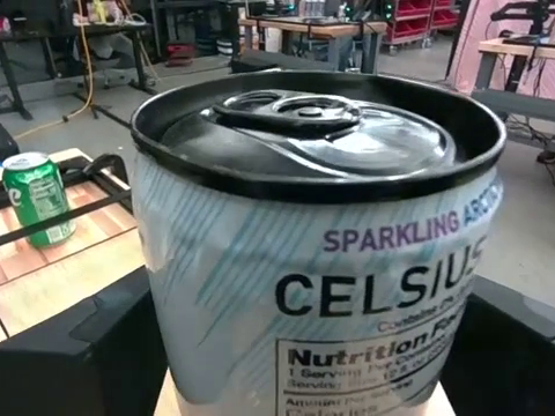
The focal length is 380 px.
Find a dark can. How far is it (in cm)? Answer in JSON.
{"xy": [317, 184], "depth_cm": 5.1}
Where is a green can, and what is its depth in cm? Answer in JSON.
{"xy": [31, 178], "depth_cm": 47.7}
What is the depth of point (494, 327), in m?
0.070
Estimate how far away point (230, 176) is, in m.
0.053
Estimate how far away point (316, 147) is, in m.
0.070
